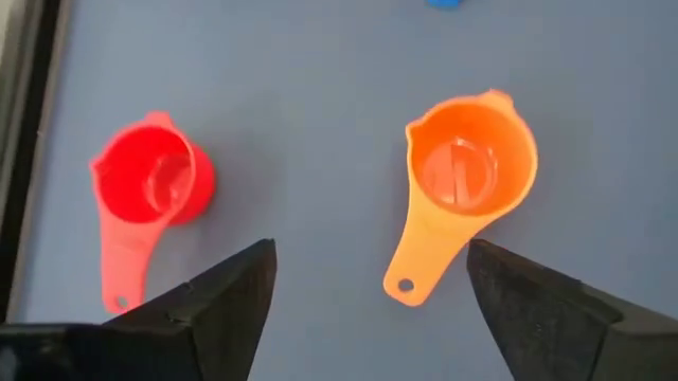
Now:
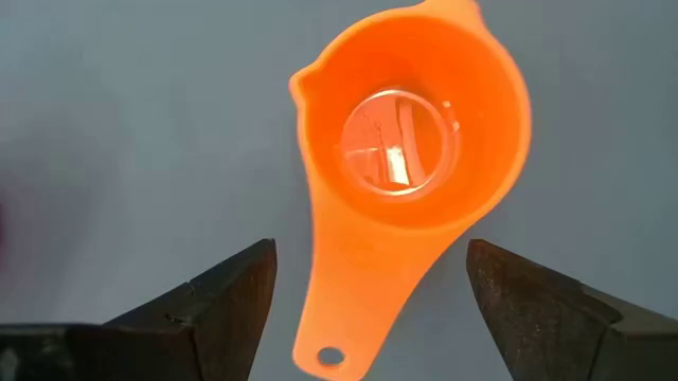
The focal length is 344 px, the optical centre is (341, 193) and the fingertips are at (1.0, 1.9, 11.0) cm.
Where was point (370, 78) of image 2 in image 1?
[447, 133]
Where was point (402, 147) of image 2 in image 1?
[462, 173]
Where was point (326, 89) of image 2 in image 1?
[423, 135]
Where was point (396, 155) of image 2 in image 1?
[458, 177]
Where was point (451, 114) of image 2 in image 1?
[493, 158]
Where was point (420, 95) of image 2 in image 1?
[474, 146]
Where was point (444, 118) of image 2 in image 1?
[488, 159]
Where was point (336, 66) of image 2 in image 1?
[430, 124]
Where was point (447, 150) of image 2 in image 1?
[489, 177]
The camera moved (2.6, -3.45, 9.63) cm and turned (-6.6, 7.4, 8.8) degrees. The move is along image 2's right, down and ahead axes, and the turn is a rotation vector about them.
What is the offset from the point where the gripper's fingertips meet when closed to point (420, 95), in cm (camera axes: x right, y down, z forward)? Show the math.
Same point in image 1: (474, 146)
Lens distortion: small
Without the rotation = (474, 146) rotated by (6.6, -7.4, -8.8) degrees = (416, 91)
Parallax in x = 416 − 420 = -4 px, too small to triangulate
Depth ≈ 15.7 cm
Right of the camera = (x − centre x) × depth / focal length = (420 − 341) × 15.7 / 344 = 3.6 cm
Down from the camera = (y − centre y) × depth / focal length = (95 − 193) × 15.7 / 344 = -4.5 cm
Offset = (right, down, depth) − fingertips = (3.6, -4.5, 15.7) − (1.0, 1.9, 11.0) = (2.6, -6.4, 4.7) cm
Would the fingertips close on that exact spot? no
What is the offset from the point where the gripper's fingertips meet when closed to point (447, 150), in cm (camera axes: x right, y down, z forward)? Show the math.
Same point in image 1: (489, 177)
Lens distortion: small
Without the rotation = (489, 177) rotated by (6.6, -7.4, -8.8) degrees = (434, 120)
Parallax in y = 120 − 150 = -30 px
Pixels from centre = 120 − 193 = -73 px
Depth = (focal length × move down − pixels from centre × move ahead) / parallax = (344 × (-3.45) − (-73) × 9.63) / (-30) = (-1186.8 − (-702.99)) / (-30) = -483.81 / (-30) = 16.1 cm
Right of the camera = (x − centre x) × depth / focal length = (447 − 341) × 16.1 / 344 = 5.0 cm
Down from the camera = (y − centre y) × depth / focal length = (150 − 193) × 16.1 / 344 = -2.0 cm
Offset = (right, down, depth) − fingertips = (5.0, -2.0, 16.1) − (1.0, 1.9, 11.0) = (4.0, -3.9, 5.1) cm
Would the fingertips close on that exact spot? no
